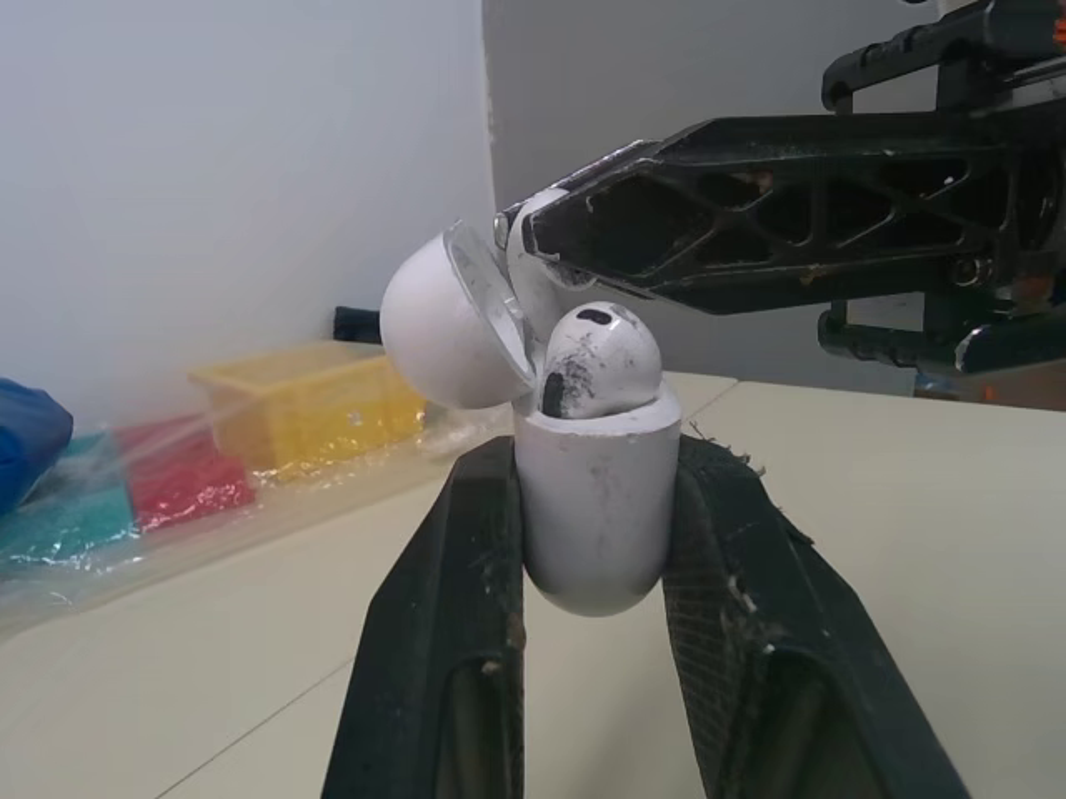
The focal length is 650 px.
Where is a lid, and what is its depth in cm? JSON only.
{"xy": [447, 315], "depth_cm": 7.3}
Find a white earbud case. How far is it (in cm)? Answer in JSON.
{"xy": [597, 501], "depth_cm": 7.4}
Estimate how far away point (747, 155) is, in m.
0.08
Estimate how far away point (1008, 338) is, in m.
0.10
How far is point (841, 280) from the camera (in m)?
0.10
